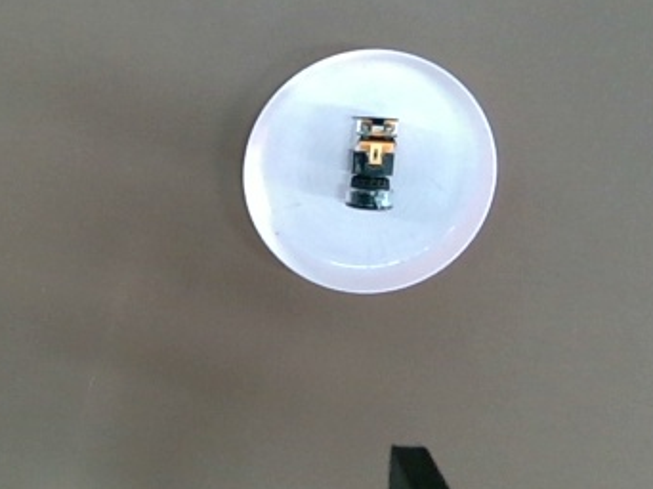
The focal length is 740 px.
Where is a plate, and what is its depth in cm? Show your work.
Location: (348, 249)
Edge pixels: (243, 171), (495, 171)
Size in the image = 495 - 243 = 252 px
Actual size ≈ 18.6 cm
Depth = focal length * actual size / size in the image = 740 * 18.6 / 252 = 54.6 cm
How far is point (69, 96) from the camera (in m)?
0.562
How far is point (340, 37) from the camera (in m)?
0.539
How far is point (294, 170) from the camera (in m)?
0.563
